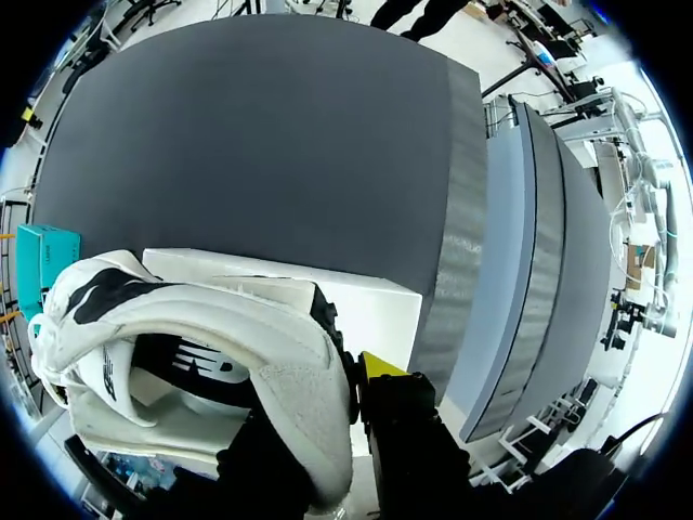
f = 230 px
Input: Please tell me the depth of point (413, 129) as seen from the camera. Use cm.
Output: 41.0 cm.
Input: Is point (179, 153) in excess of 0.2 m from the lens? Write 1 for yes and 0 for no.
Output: 1
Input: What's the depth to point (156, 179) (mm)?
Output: 321 mm.
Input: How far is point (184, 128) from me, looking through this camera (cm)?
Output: 32.0 cm.
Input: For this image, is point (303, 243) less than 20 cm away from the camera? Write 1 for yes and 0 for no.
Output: 0
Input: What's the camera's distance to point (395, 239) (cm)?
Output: 42.1 cm.
